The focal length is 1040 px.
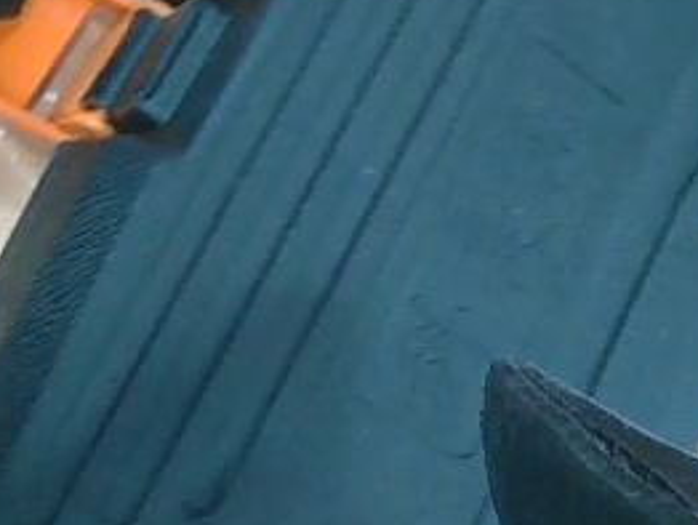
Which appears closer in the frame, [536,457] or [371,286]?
[536,457]

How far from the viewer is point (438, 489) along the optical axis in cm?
19.4

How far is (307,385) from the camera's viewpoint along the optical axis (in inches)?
7.19

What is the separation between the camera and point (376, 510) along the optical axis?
188 mm

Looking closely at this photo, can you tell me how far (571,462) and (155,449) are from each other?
0.077 meters

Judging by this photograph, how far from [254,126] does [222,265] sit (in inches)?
0.98

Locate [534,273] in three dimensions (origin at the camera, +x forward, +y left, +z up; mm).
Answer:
(204, -35, -2)

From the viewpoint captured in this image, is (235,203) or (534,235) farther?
(534,235)

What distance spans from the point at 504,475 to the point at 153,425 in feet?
0.194

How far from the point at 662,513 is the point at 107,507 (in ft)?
0.322

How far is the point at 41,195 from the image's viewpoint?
0.630 ft

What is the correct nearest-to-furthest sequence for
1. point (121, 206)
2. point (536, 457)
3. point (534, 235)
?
point (536, 457) < point (121, 206) < point (534, 235)

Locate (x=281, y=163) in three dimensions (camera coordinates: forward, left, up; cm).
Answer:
(18.2, 1.2, 1.7)

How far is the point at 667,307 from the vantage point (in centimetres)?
21.8

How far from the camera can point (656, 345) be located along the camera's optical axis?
0.711 feet

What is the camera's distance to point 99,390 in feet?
0.545

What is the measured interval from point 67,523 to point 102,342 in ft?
0.097

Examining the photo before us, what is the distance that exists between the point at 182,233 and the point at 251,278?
0.048ft

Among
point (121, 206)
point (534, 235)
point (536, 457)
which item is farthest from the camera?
point (534, 235)

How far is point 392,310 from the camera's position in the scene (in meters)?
0.191

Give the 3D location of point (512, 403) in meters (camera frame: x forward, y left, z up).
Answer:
(0.142, -0.021, -0.019)

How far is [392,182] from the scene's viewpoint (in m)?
0.191
